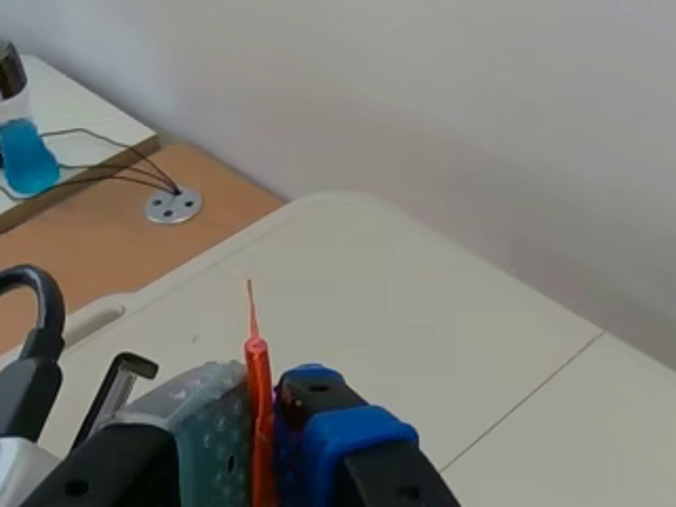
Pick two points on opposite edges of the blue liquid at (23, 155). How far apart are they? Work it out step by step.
True span: about 9.2 cm
Edge pixels: (6, 122), (40, 189)
Span in the image = sqrt((40 - 6)^2 + (189 - 122)^2) = 75 px
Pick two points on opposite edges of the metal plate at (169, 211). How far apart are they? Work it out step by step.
True span: about 7.2 cm
Edge pixels: (146, 206), (201, 206)
Span in the image = 201 - 146 = 55 px
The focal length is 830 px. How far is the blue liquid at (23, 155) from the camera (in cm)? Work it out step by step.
Distance = focal length * true span / span in the image = 830 * 9.2 / 75 = 101.8 cm
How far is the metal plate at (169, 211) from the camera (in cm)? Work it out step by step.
Distance = focal length * true span / span in the image = 830 * 7.2 / 55 = 108.7 cm
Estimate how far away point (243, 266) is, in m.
0.634
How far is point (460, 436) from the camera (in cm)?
51.8
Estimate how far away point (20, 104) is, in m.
1.020
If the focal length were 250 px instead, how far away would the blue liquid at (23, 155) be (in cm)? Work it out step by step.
Distance = focal length * true span / span in the image = 250 * 9.2 / 75 = 30.7 cm
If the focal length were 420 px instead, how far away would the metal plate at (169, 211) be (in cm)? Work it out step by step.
Distance = focal length * true span / span in the image = 420 * 7.2 / 55 = 55.0 cm
